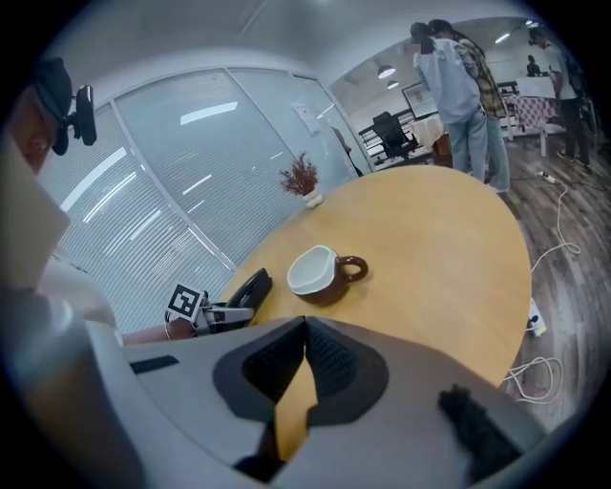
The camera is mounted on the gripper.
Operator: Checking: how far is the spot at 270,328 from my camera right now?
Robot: ~0.084 m.
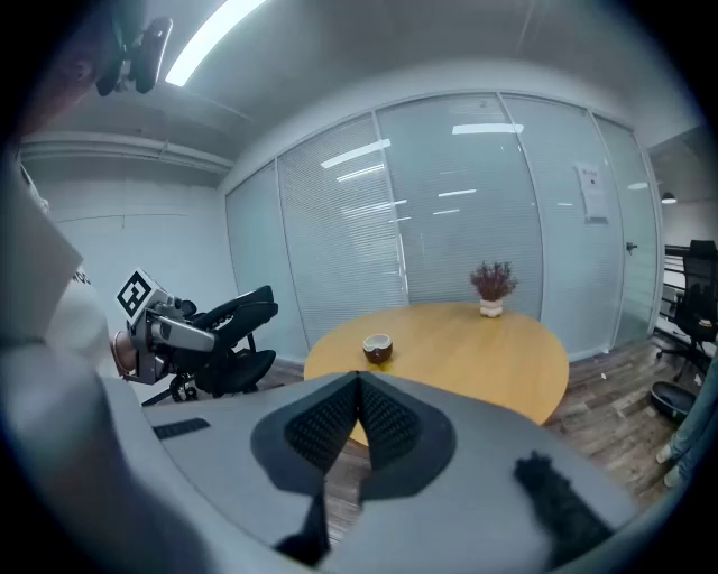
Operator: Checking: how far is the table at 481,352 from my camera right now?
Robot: ~0.439 m.
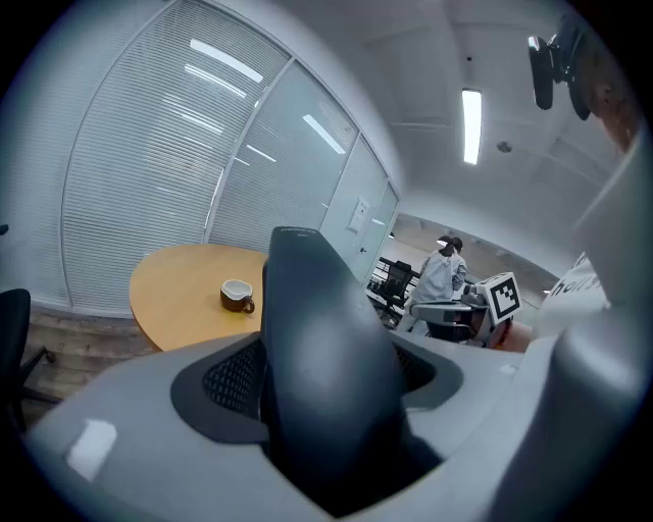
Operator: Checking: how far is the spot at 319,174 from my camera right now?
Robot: ~1.337 m.
